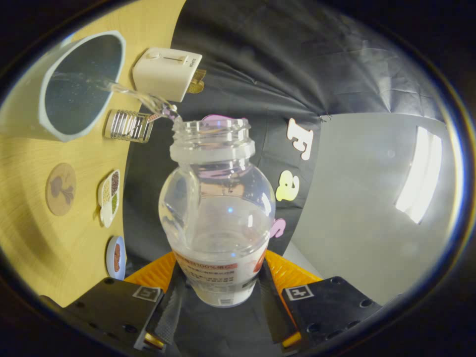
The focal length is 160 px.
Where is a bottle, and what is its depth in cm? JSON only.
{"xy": [215, 204], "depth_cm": 7.4}
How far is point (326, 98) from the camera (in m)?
0.929
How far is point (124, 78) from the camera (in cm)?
23.5
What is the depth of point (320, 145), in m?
1.446
